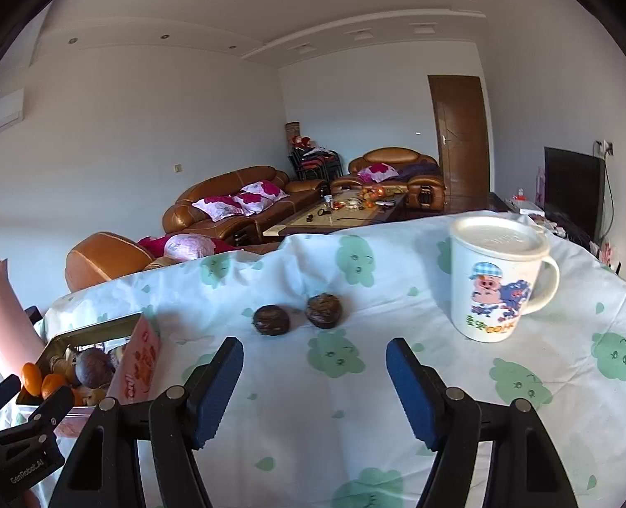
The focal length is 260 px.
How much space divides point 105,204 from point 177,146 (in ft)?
3.62

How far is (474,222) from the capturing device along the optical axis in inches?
8.41

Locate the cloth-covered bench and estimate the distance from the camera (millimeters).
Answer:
(310,424), 153 millimeters

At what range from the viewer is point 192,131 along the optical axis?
2649 millimetres

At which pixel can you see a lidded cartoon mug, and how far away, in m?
(496,279), 0.159 m

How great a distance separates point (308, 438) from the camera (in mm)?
142

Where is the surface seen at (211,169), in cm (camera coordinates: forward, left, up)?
(297.4, 128.9, 110.5)

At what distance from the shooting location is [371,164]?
3664 mm

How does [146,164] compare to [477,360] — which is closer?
[477,360]

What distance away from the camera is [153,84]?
79.58 inches

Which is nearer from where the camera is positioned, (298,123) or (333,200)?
(333,200)

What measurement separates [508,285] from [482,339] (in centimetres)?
6.4

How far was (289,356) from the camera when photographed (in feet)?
0.73

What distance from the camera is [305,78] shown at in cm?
387.4

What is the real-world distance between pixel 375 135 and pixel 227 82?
251.6cm

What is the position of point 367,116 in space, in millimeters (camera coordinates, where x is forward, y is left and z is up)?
(3786, -908, 2326)

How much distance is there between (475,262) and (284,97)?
5041 millimetres

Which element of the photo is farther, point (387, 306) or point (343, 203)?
point (343, 203)

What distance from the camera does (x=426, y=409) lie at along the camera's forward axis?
63 mm
